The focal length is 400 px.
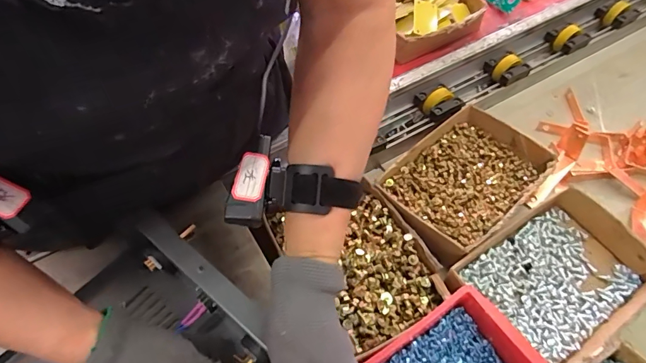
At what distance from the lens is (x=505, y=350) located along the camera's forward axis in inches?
16.62

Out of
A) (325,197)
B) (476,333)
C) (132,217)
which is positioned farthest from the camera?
(476,333)

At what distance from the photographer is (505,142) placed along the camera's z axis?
0.591 m

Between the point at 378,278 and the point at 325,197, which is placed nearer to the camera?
the point at 325,197

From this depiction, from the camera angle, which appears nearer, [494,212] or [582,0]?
[494,212]

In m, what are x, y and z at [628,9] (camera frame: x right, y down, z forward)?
(0.551, -0.312, 0.725)

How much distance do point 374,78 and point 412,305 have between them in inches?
10.51

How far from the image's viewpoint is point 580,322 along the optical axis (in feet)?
1.503

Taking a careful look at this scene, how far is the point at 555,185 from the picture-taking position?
581 mm

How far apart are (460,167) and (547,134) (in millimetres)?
180

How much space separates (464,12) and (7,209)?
0.682 m

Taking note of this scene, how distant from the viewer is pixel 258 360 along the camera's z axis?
1.058ft

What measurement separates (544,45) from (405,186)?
415 mm

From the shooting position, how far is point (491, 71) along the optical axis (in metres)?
0.659

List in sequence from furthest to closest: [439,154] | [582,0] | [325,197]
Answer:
[582,0], [439,154], [325,197]

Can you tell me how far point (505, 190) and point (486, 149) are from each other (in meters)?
0.075

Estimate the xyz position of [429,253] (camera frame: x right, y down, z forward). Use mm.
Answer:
(125, 84, 473)

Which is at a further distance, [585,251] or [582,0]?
[582,0]

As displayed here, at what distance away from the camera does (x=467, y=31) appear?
2.222ft

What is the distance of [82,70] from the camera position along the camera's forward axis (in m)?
0.190

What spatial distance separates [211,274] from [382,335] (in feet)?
0.627

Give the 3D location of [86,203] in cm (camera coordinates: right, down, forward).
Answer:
(-19.8, 1.8, 33.6)

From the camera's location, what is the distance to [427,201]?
525 millimetres
